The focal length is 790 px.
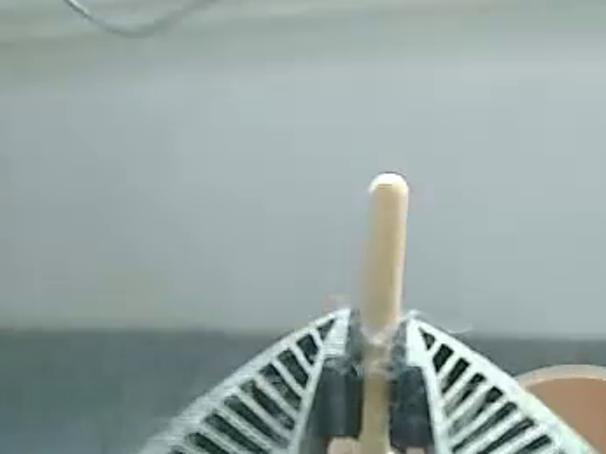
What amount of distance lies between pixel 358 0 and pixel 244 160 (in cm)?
16.2

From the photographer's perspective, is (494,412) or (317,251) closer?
(494,412)

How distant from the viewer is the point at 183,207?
0.596 m

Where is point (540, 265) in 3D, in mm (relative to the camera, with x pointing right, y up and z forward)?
(158, -27, 515)

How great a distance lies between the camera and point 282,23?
483mm

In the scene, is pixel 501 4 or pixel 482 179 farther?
pixel 482 179

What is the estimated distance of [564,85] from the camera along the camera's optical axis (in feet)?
1.438

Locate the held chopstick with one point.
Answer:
[384, 255]

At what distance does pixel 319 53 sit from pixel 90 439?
308mm

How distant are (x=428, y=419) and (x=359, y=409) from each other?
17 millimetres

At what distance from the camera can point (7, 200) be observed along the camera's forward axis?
655mm

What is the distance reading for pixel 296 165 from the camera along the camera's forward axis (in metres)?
0.540

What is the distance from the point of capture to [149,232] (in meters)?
0.621

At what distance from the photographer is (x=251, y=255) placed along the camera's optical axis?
59.8cm

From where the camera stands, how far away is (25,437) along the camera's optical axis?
60.1cm

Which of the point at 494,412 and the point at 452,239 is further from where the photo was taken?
the point at 452,239

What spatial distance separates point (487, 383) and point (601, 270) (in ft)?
1.398

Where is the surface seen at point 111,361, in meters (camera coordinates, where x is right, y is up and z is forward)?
(-0.147, -0.104, 0.656)
